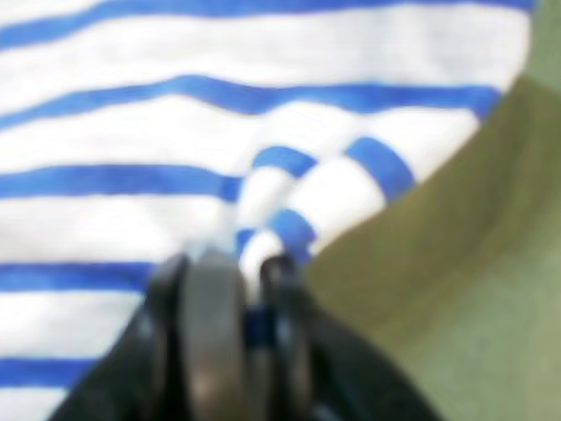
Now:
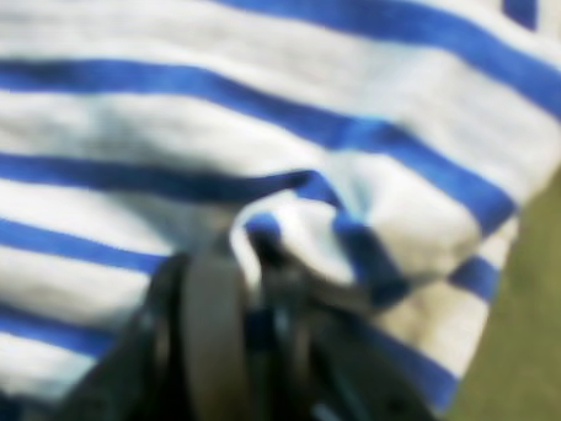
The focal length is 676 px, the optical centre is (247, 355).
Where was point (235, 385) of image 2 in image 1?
moved
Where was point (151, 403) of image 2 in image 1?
on the gripper
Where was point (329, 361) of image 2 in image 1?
on the gripper
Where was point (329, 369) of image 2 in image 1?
on the gripper
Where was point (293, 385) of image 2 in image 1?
on the gripper
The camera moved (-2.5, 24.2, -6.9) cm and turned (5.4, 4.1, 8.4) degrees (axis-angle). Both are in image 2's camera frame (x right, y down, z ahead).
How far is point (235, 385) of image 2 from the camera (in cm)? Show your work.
Match in image 1: it moved, so can't triangulate
Depth ~ 9.6 cm
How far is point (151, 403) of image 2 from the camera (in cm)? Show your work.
Match in image 1: it moves with the camera, so can't triangulate
Depth ~ 8.9 cm
